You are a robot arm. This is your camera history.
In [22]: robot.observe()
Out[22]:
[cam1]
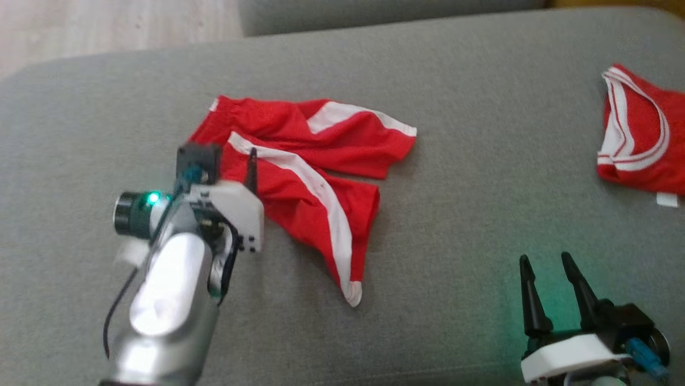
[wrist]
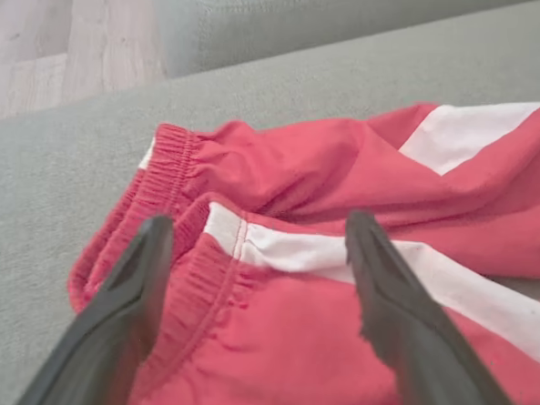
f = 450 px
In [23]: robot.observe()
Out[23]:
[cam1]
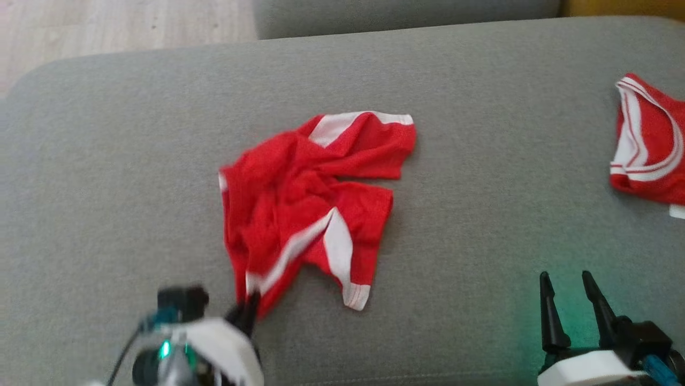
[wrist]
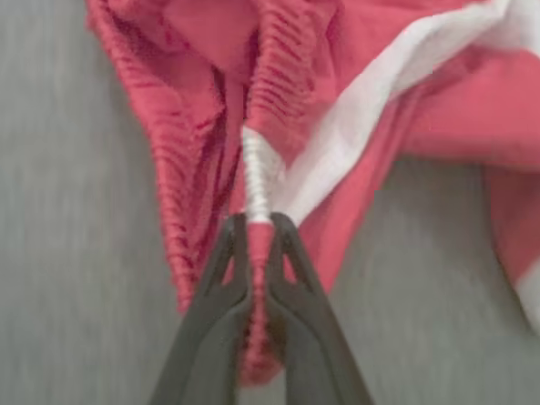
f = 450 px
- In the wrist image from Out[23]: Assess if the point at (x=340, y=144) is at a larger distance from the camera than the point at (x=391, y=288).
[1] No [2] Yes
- 1
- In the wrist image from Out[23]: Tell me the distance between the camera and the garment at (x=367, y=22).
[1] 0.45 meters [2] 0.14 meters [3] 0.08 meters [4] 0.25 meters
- 2
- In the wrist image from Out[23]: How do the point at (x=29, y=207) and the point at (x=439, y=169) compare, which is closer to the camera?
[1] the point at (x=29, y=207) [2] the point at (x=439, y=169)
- 1
